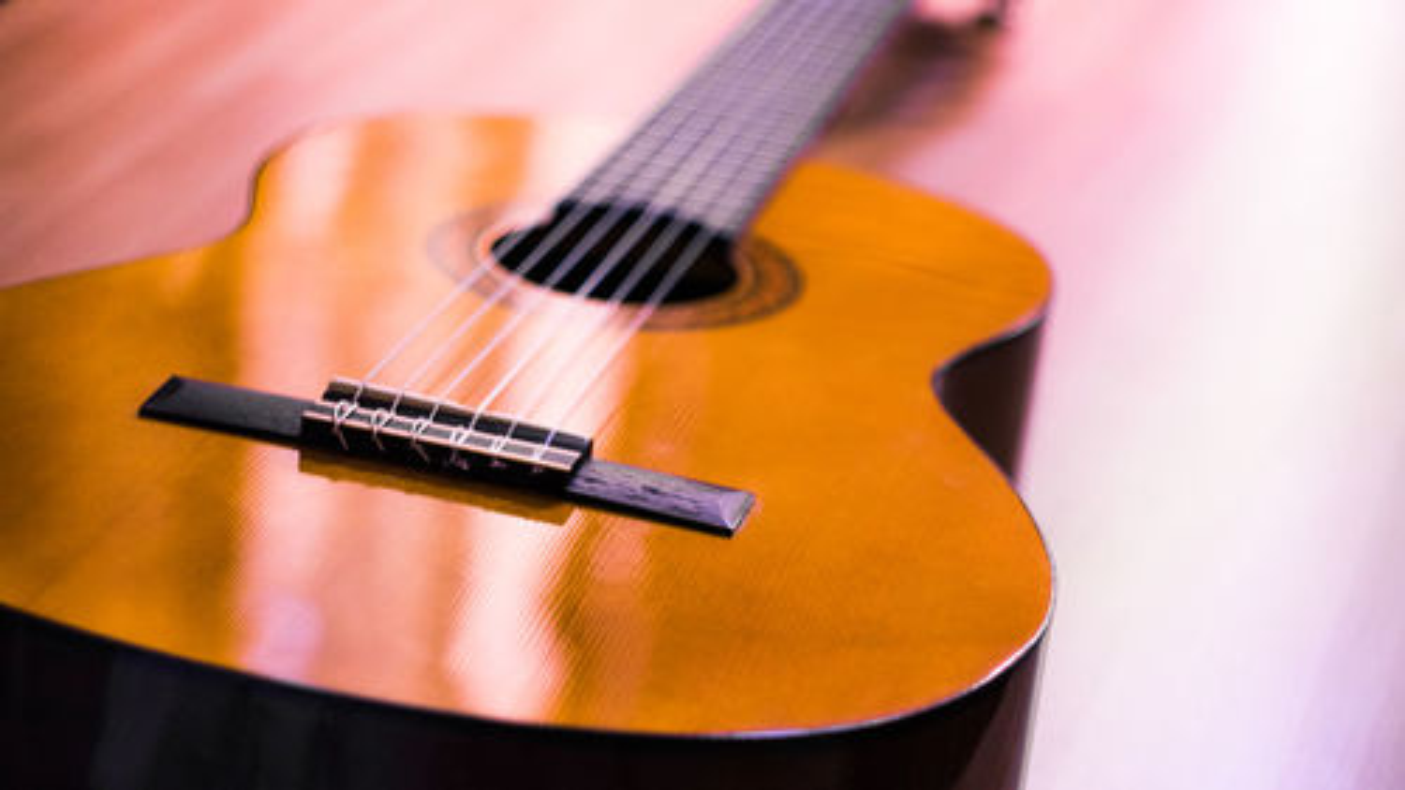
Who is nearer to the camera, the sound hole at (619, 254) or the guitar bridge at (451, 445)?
The guitar bridge
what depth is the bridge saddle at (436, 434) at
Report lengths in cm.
65.9 centimeters
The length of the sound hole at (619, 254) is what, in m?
0.090 meters
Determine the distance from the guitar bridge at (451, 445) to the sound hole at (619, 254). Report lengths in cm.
17.8 centimeters
